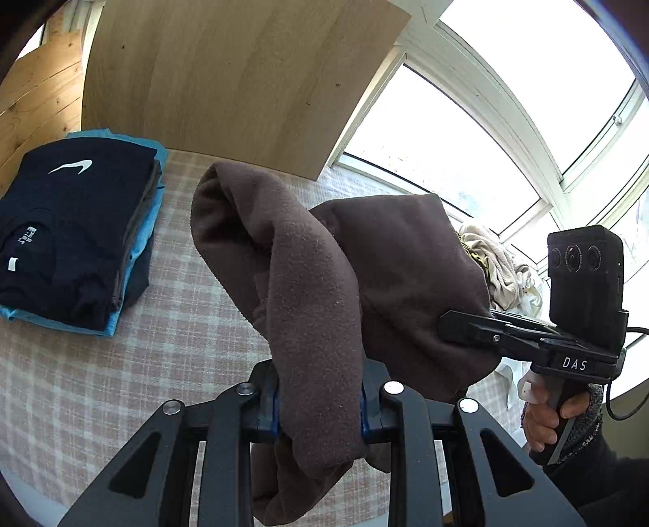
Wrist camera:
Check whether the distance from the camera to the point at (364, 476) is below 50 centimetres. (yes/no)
yes
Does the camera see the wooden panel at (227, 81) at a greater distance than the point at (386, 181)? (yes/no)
no
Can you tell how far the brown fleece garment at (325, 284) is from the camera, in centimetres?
~7.5 centimetres
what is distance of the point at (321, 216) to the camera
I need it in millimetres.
~147 millimetres
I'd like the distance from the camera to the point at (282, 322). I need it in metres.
~0.073 metres
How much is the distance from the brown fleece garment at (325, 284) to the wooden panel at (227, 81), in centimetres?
~44.8 centimetres
